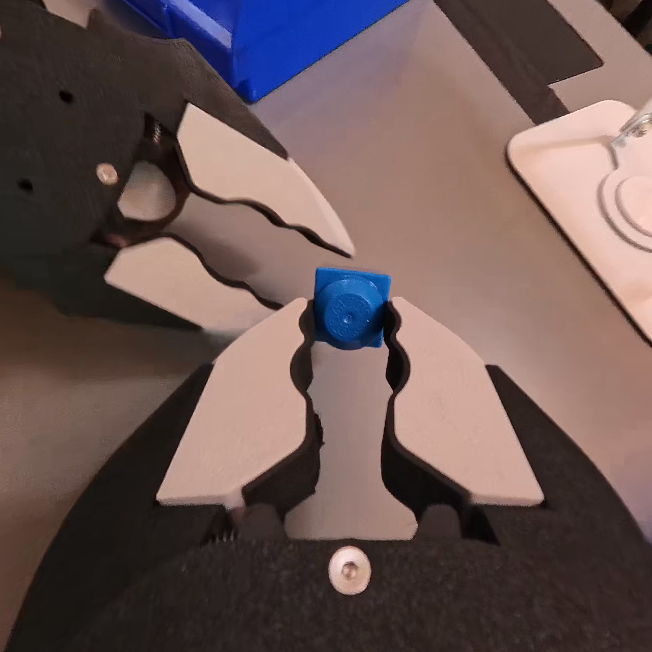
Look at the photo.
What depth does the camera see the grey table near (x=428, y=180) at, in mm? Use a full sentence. The estimated depth of the grey table near (x=428, y=180) from the camera is 280 millimeters.
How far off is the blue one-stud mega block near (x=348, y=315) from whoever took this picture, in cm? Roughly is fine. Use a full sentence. The camera is separated from the blue one-stud mega block near (x=348, y=315) by 13 centimeters.
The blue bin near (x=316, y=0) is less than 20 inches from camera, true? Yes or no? yes
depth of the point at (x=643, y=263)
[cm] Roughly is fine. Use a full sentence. Looking through the camera, the point at (x=643, y=263) is about 26 centimeters away.
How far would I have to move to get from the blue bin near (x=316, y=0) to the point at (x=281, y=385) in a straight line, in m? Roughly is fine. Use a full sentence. From the blue bin near (x=316, y=0) to the point at (x=281, y=385) it is 0.30 meters.
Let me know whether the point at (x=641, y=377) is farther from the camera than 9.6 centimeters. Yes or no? yes
